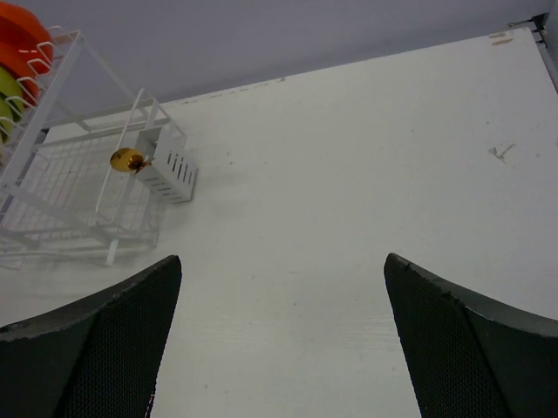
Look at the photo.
Find the real distance, not the image one, between point x=469, y=348 and point x=369, y=342.
(1) 711 millimeters
(2) 196 millimeters
(3) 1354 millimeters
(4) 374 millimeters
4
Estimate depth: point x=536, y=380.
(1) 89 millimeters
(2) 60 millimeters
2
For this image, determine the depth of point x=369, y=342.
(1) 878 millimeters
(2) 428 millimeters
2
Estimate the camera's range to point x=289, y=330.
(1) 675 millimeters
(2) 465 millimeters
2
Is point x=98, y=132 nearer than 400 millimeters to the camera or not?
(1) No
(2) Yes
1
Estimate the camera's range to point x=107, y=140.
(1) 1692 millimeters
(2) 792 millimeters
(3) 7720 millimeters
(4) 3615 millimeters
2
What's the depth of point x=413, y=120 in this frame?
(1) 138 millimeters
(2) 567 millimeters
(3) 280 millimeters
(4) 1151 millimeters
2
is the camera less than 100 millimeters away from point x=469, y=348
(1) No
(2) Yes
2
